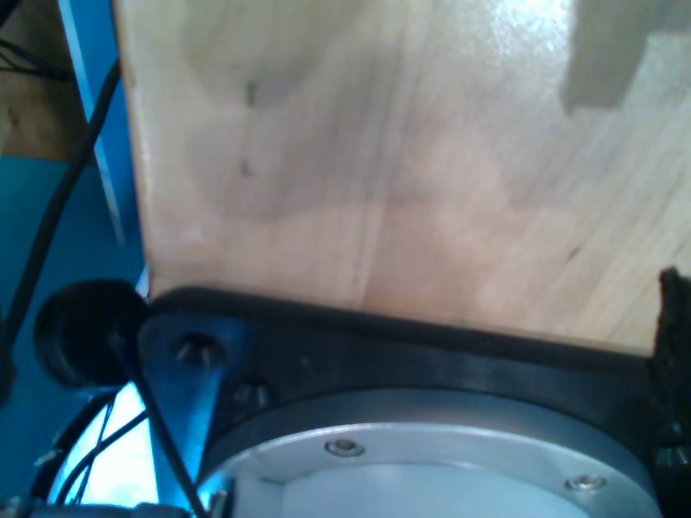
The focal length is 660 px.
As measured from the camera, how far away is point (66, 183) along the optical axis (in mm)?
1144

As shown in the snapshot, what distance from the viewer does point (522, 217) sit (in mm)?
110

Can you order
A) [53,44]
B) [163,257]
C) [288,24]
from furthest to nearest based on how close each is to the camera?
[53,44], [163,257], [288,24]

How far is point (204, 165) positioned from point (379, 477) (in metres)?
0.076

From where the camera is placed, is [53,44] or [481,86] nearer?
[481,86]

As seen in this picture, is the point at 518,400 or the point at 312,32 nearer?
the point at 312,32

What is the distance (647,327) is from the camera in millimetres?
127

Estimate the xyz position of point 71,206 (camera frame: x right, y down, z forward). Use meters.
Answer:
(-0.463, -0.097, 1.131)

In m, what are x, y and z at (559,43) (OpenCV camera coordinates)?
(0.029, -0.029, 0.089)

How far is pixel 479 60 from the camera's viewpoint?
9.1cm

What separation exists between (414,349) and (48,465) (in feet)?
0.413

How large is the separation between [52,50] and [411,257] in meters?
1.126

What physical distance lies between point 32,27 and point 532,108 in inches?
44.98

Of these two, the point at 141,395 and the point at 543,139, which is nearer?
the point at 543,139

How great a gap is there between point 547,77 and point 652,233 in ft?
0.118

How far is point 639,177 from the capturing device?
103 millimetres

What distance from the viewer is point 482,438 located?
0.445ft

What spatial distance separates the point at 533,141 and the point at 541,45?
0.015 meters

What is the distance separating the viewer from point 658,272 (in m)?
0.116

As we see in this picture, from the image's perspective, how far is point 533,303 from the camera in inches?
4.90

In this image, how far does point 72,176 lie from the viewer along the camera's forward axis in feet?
3.766

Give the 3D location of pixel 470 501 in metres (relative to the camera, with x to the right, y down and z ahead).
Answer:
(0.026, 0.049, 0.136)

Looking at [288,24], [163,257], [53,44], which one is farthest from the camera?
[53,44]
